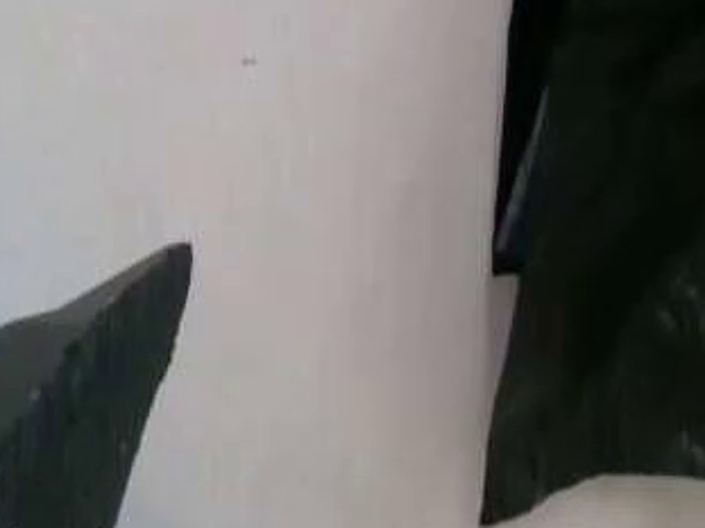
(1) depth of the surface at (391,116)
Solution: Depth: 42.3 centimetres.
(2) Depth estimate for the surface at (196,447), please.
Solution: Roughly 45.7 centimetres from the viewpoint.
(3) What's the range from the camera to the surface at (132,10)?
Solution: It's about 40.0 centimetres away.
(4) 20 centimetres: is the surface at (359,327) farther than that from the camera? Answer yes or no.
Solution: yes
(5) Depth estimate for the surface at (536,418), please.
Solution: That's 43.3 centimetres.
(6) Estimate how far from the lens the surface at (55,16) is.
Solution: The depth is 39.8 centimetres.
